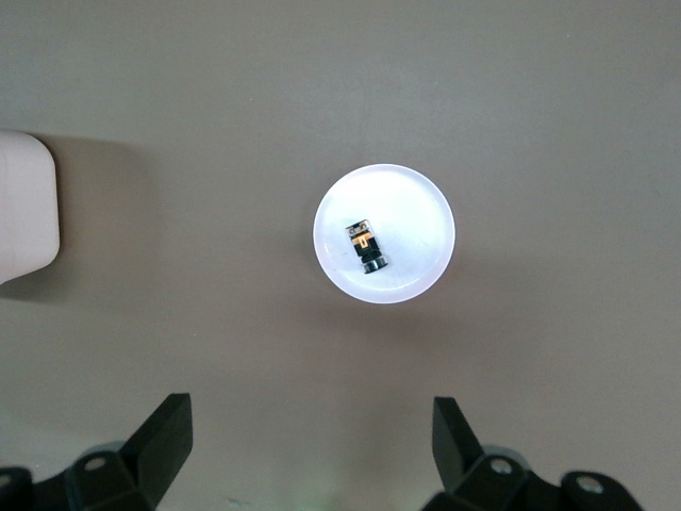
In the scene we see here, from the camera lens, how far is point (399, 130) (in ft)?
1.747

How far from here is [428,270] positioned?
54.9 cm

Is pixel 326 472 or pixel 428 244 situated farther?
pixel 326 472

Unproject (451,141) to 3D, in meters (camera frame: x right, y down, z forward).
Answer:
(0.139, -0.149, 0.527)

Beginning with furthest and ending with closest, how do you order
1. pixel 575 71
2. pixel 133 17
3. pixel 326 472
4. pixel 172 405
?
pixel 326 472 > pixel 133 17 > pixel 575 71 > pixel 172 405

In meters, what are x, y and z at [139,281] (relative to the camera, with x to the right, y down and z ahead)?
(-0.304, 0.037, 0.613)

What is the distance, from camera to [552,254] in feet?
1.759

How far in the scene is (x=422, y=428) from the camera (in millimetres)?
596

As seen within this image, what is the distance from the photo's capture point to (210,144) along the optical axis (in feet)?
1.855

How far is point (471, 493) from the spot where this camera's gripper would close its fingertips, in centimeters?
8.0

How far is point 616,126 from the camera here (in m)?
0.500

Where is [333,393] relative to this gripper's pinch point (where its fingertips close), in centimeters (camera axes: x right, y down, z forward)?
(-0.3, 14.1, 44.2)

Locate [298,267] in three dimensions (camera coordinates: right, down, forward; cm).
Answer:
(-6.3, 1.5, 58.1)

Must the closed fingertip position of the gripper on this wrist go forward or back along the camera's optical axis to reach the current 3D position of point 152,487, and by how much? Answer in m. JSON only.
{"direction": "back", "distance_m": 0.041}

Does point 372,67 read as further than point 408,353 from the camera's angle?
No

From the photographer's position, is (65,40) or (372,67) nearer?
(372,67)

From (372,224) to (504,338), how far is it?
239 mm

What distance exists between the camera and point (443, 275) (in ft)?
1.830

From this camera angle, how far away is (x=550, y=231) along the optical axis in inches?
20.92

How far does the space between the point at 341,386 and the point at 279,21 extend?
50.5 centimetres

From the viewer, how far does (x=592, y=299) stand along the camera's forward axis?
0.539 meters

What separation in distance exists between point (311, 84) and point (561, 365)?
50.5 cm

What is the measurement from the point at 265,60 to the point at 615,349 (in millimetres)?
603

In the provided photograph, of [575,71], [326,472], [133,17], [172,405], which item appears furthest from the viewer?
[326,472]

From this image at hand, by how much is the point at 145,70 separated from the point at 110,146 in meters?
0.117

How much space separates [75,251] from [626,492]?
0.707 metres

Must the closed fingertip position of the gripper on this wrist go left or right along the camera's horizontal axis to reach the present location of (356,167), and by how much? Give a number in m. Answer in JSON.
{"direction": "right", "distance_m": 0.029}
